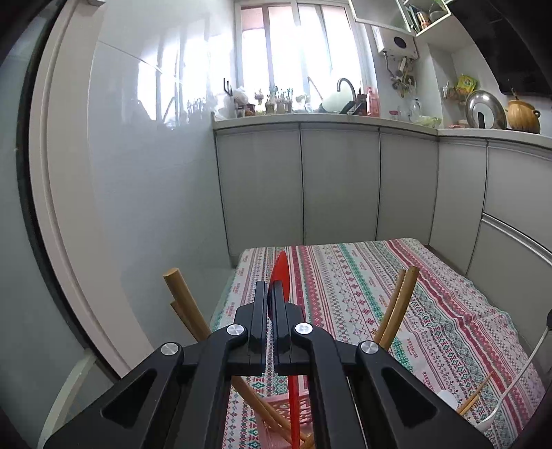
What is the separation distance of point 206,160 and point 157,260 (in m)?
0.512

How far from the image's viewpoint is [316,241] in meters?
1.078

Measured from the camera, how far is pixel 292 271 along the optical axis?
1.696ft

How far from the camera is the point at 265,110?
4.460 feet

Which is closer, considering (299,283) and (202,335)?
(202,335)

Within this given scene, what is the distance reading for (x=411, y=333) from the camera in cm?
27.5

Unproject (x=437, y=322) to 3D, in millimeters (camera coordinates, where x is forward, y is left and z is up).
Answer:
(282, -319, -168)

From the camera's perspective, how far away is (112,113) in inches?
11.12

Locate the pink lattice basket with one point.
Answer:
(268, 433)

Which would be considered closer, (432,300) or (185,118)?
(432,300)

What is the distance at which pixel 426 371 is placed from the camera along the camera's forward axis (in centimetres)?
19.8

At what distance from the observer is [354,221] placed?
3.374 feet

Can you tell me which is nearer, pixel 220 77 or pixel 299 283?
pixel 299 283

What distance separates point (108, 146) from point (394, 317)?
48.1cm

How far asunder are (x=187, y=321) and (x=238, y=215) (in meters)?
0.977

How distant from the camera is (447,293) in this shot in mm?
340

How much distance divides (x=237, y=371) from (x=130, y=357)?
0.724ft

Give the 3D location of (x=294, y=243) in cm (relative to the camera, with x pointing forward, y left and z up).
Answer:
(108.8, -12.8, -5.1)
